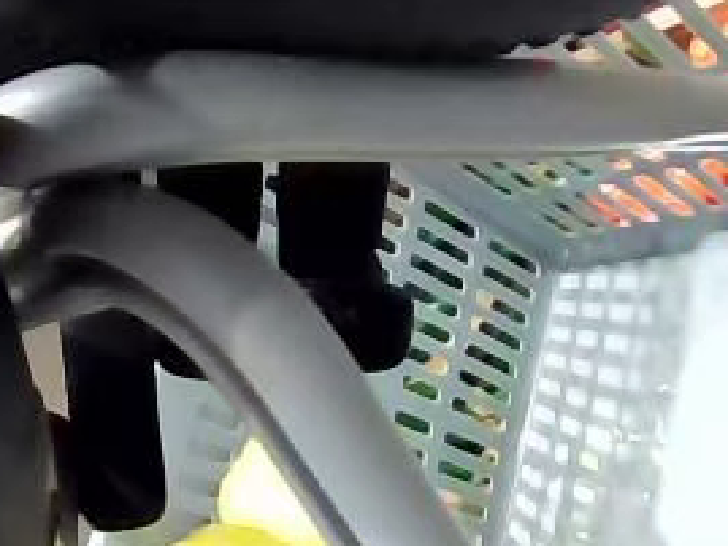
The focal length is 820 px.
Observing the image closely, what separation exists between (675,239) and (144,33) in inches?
13.90

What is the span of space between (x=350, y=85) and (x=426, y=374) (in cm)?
30.4

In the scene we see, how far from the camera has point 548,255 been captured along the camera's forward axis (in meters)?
0.387

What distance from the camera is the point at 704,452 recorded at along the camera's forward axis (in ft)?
1.098

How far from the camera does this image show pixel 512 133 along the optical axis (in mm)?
78

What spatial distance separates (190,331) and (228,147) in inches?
0.72

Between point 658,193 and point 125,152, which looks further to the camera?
point 658,193

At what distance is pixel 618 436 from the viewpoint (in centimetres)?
34.9

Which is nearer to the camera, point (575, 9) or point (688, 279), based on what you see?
point (575, 9)

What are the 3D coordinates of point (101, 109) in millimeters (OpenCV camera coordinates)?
(-21, -13, 63)

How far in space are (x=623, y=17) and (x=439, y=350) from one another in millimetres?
285

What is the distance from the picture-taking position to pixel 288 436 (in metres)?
0.076

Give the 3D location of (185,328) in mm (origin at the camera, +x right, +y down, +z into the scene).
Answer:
(-16, 5, 74)

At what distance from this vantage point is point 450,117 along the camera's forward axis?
7.3cm

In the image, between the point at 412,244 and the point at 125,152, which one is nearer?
the point at 125,152

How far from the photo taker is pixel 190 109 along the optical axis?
0.063m

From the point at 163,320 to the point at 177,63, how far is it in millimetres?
24

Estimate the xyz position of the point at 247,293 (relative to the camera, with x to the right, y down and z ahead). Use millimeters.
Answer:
(-11, 2, 75)

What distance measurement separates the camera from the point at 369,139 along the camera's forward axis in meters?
0.070

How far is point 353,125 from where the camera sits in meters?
0.069
